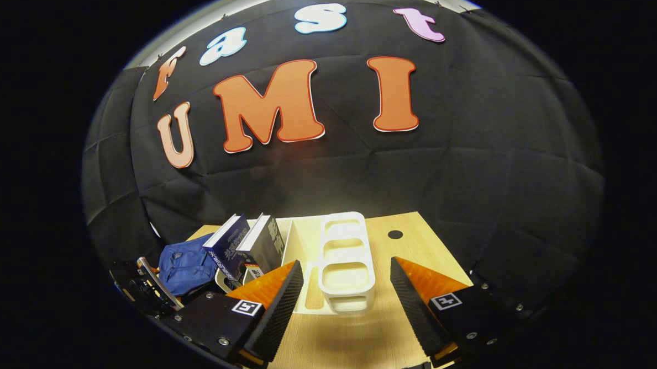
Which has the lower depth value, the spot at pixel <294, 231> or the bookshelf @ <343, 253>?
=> bookshelf @ <343, 253>
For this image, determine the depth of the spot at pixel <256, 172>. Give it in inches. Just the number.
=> 23.3
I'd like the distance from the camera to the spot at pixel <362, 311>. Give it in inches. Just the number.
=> 11.2
